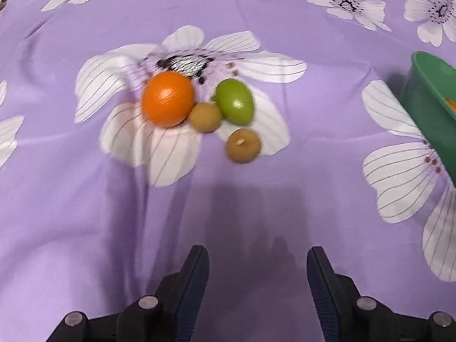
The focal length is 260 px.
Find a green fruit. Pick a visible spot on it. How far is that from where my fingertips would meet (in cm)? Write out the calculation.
Where the fingertips would meet: pixel (260, 255), depth: about 13.1 cm
Green fruit: pixel (235, 102), depth: about 20.7 cm
Forward = object depth - fingertip depth = 20.7 - 13.1 = 7.6 cm
Right of the fingertips: about -2.1 cm
Down from the fingertips: about -10.4 cm
Distance = sqrt(forward^2 + right^2 + down^2) = sqrt(7.6^2 + (-2.1)^2 + (-10.4)^2) = 13.1 cm
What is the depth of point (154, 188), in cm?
17.3
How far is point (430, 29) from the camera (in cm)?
54.3
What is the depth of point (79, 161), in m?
0.151
